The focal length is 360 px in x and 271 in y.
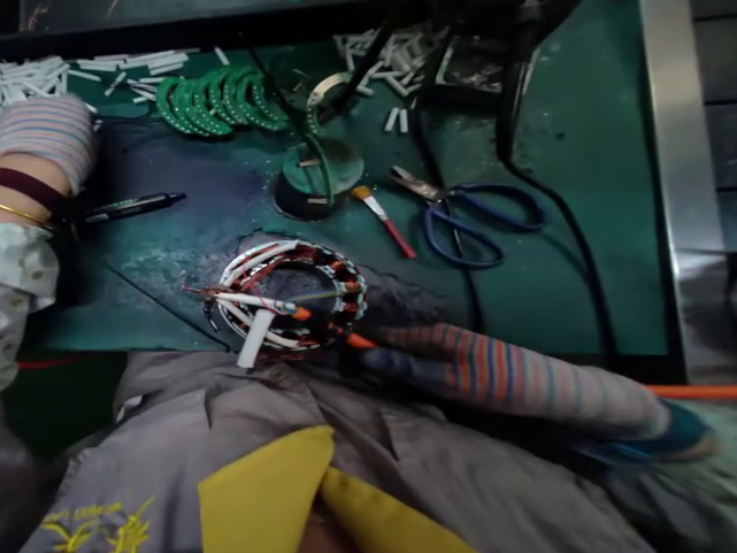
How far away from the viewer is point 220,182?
337 mm

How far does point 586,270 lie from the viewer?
17.31 inches

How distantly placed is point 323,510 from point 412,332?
0.155 meters

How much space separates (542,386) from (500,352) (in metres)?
0.030

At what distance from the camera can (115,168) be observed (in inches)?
11.97

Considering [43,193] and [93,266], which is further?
[93,266]

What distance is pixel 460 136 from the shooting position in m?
0.413

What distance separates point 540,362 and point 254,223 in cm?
24.7

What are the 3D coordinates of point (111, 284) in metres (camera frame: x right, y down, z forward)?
(-0.236, 0.009, 0.293)

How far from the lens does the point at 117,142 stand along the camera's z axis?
30.5 cm

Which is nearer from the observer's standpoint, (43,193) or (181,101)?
(43,193)

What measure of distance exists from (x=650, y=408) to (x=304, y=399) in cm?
18.8

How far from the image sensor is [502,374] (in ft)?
0.903

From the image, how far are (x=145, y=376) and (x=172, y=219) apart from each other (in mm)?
276

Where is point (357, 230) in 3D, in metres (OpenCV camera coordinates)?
(-0.011, -0.057, 0.374)

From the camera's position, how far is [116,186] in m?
0.303

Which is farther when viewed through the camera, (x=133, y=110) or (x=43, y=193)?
(x=133, y=110)

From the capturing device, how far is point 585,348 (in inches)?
17.29

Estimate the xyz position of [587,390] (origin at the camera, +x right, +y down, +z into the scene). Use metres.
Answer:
(0.113, 0.087, 0.282)

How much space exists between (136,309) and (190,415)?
0.511 feet

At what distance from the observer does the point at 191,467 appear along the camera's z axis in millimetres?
174
